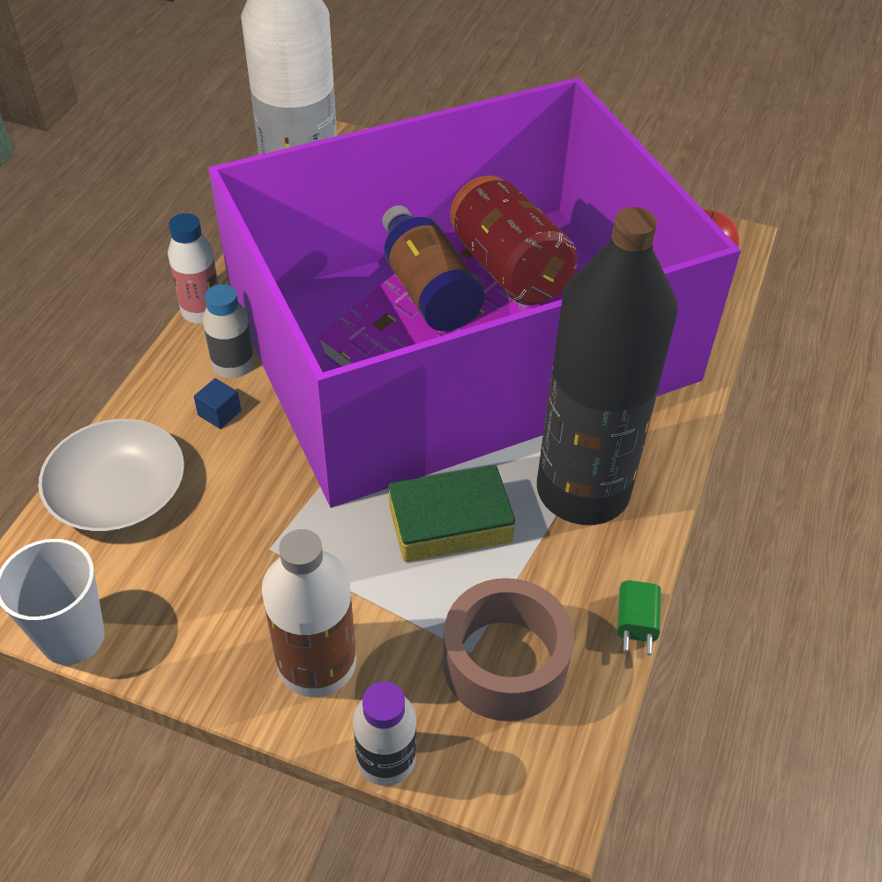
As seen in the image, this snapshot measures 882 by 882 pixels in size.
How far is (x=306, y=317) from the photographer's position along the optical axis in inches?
45.21

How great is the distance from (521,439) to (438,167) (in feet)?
1.029

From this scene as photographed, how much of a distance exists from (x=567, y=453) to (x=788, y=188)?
2189 millimetres

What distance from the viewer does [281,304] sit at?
3.015 feet

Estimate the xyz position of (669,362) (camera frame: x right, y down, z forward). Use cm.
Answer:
(22.1, -7.5, 105.7)

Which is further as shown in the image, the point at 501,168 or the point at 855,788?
the point at 855,788

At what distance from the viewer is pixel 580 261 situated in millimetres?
1214

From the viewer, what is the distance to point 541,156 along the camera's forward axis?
3.928 ft

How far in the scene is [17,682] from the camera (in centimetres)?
191.2

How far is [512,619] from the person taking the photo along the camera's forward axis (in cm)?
91.7

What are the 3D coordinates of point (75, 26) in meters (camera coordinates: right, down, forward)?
(-1.099, -1.244, 3.289)

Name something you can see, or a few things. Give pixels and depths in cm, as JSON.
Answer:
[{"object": "bowl", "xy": [111, 474], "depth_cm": 101.0}, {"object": "bottle", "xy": [190, 265], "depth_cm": 108.5}]

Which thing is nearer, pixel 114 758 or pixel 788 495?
pixel 114 758

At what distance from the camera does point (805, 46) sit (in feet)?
10.812

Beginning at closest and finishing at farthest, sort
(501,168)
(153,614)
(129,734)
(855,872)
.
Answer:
(153,614) → (501,168) → (855,872) → (129,734)

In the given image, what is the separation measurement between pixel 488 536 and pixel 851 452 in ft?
5.105

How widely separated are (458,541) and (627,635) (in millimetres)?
164

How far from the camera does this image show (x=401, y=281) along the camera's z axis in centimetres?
107.4
